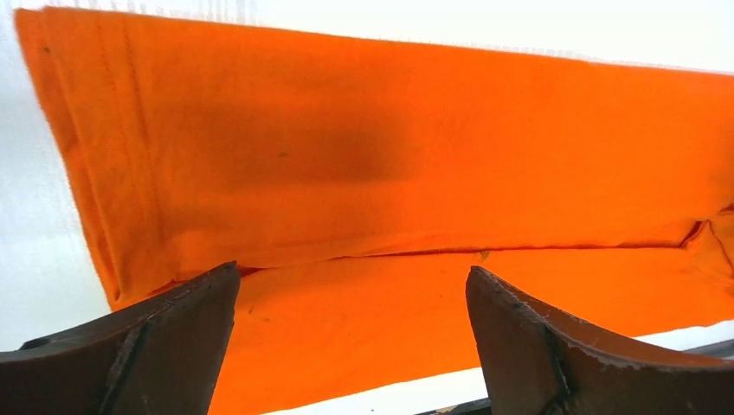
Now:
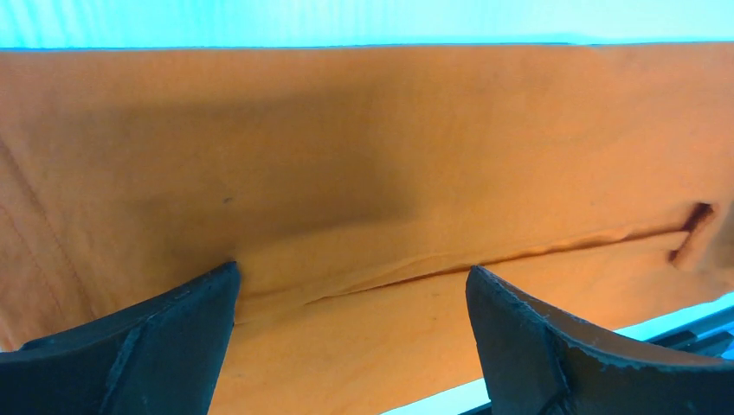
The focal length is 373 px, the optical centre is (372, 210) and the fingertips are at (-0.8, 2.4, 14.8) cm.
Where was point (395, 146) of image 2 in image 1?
[421, 127]
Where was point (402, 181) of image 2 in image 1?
[424, 158]
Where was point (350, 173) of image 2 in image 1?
[382, 145]
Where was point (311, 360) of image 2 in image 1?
[328, 316]
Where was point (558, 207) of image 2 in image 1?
[555, 203]
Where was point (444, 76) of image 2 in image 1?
[466, 74]
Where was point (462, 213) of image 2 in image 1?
[472, 196]
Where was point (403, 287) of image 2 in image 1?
[415, 258]
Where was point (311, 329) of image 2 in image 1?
[332, 283]
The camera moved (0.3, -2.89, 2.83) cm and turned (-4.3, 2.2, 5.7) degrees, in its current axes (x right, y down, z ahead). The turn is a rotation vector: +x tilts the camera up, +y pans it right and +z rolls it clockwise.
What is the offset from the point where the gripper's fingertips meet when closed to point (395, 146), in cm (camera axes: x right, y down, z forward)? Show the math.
In image 1: (421, 127)
Lens distortion: small
Without the rotation = (421, 127) rotated by (4.3, -2.2, -5.7) degrees = (397, 94)
Parallax in y = 94 - 146 = -52 px
Pixels from centre = 94 - 210 = -116 px
Depth = (focal length * move down - pixels from centre * move ahead) / parallax = (373 * (-2.89) - (-116) * 2.83) / (-52) = (-1077.97 - (-328.28)) / (-52) = -749.69 / (-52) = 14.4 cm
Right of the camera = (x - centre x) * depth / focal length = (395 - 372) * 14.4 / 373 = 0.9 cm
Down from the camera = (y - centre y) * depth / focal length = (146 - 210) * 14.4 / 373 = -2.5 cm
From the fingertips = (right, down, depth) - fingertips = (0.9, -2.5, 14.4) - (-0.8, 2.4, 14.8) = (1.7, -4.9, -0.4) cm
Between the fingers? no
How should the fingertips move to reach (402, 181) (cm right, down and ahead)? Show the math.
In image 1: (424, 158)
Lens distortion: small
Without the rotation = (424, 158) rotated by (4.3, -2.2, -5.7) degrees = (403, 125)
Parallax in y = 125 - 181 = -56 px
Pixels from centre = 125 - 210 = -85 px
Depth = (focal length * move down - pixels from centre * move ahead) / parallax = (373 * (-2.89) - (-85) * 2.83) / (-56) = (-1077.97 - (-240.55)) / (-56) = -837.42 / (-56) = 15.0 cm
Right of the camera = (x - centre x) * depth / focal length = (402 - 372) * 15.0 / 373 = 1.2 cm
Down from the camera = (y - centre y) * depth / focal length = (181 - 210) * 15.0 / 373 = -1.2 cm
From the fingertips = (right, down, depth) - fingertips = (1.2, -1.2, 15.0) - (-0.8, 2.4, 14.8) = (2.0, -3.6, 0.2) cm
Between the fingers? no
